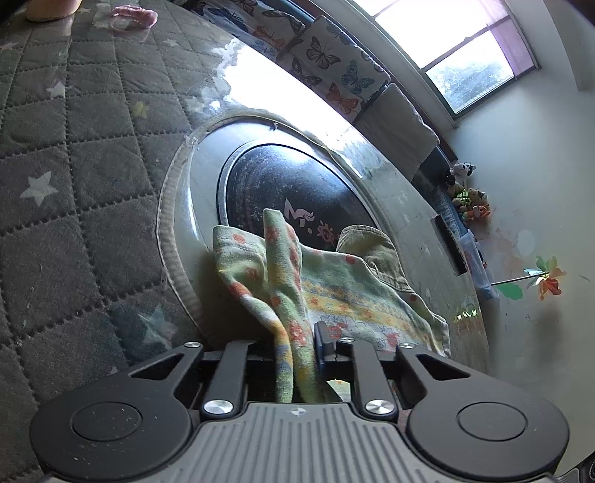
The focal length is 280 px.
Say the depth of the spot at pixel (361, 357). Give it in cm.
9.2 cm
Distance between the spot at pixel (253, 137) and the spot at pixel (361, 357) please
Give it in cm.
24.1 cm
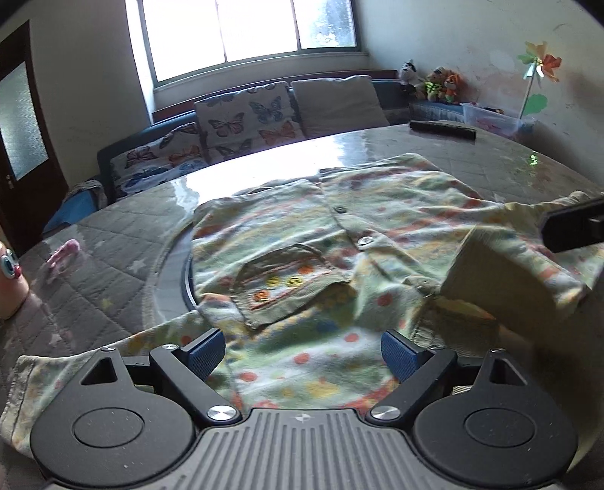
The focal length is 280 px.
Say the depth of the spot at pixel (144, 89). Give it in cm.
140.8 cm
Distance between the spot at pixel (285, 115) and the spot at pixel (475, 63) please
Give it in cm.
137.7 cm
